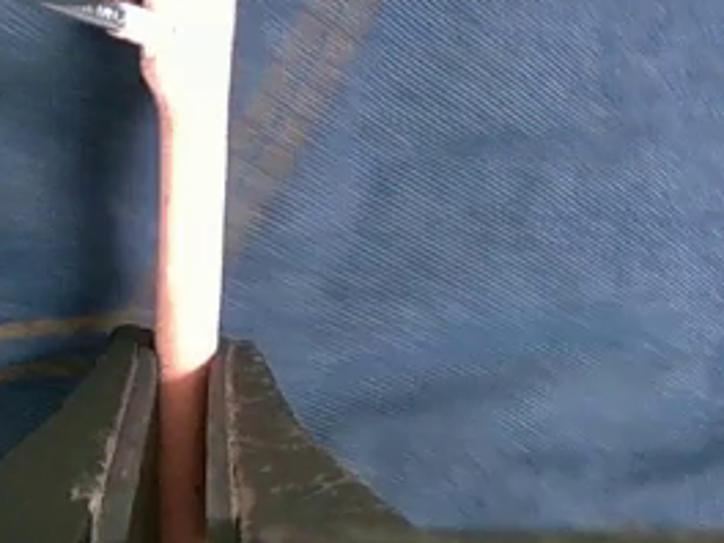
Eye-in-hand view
(1) Range to the spot at x=621, y=37 (meters)? Leave out the unit.
Solution: 0.210
(2) The spot at x=182, y=124 or the spot at x=588, y=374, farther from camera?
Solution: spot at x=588, y=374
(3) Which has the larger distance to the camera, the spot at x=294, y=17 or the spot at x=547, y=335?
Solution: spot at x=547, y=335
(4) I want to know how far the spot at x=684, y=245 is from the camera. I need it in meters. Leave out the unit.
Solution: 0.229
(5) Say the depth of the spot at x=697, y=500. I need it in meters. Leave out the unit.
Solution: 0.246
(6) how far apart the spot at x=697, y=500 and the spot at x=182, y=124
I need it in meters. Leave out the unit.
Solution: 0.164
